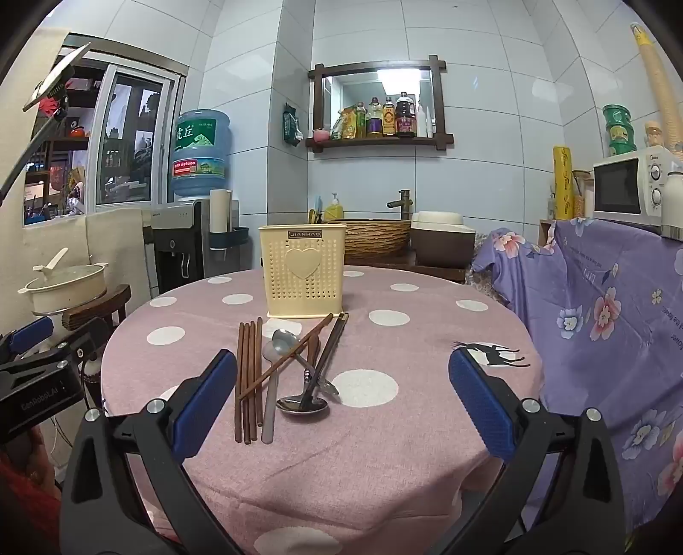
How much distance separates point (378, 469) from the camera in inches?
5.97

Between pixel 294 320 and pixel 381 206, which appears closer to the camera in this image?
pixel 294 320

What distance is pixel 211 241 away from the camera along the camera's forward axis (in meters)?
0.923

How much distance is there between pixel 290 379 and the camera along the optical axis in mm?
269

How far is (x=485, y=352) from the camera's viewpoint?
30.9 centimetres

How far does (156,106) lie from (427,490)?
1624mm

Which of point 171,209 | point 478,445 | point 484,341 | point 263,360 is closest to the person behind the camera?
point 478,445

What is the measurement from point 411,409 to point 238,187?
3.772ft

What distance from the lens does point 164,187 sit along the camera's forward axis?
102.2 cm

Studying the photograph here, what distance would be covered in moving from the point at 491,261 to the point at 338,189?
0.892 m

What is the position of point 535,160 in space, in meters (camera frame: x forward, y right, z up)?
(0.992, 1.007, 0.601)

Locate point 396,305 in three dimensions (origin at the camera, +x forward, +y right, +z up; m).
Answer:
(0.503, 0.105, -0.057)

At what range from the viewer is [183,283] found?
982 millimetres

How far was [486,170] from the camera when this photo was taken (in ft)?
3.620

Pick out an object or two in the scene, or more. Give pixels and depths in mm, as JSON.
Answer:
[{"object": "chopsticks", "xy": [248, 376], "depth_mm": 268}, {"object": "cream holder", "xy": [305, 271], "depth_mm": 423}]

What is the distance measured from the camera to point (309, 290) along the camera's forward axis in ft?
1.421

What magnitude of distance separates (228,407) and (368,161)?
1308 millimetres

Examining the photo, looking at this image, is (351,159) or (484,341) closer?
(484,341)
